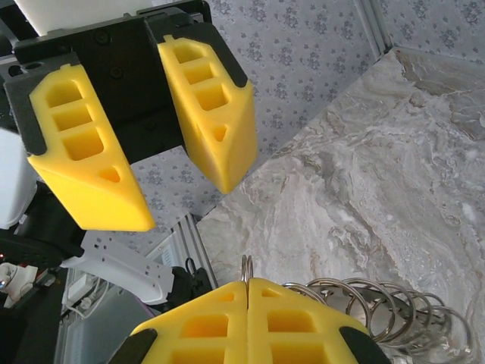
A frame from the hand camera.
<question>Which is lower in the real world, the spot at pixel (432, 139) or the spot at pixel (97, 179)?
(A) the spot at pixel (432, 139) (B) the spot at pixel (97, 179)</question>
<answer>A</answer>
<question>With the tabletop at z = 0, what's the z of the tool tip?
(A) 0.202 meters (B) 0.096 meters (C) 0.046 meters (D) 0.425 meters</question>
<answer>D</answer>
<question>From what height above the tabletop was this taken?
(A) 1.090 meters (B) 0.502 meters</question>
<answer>B</answer>
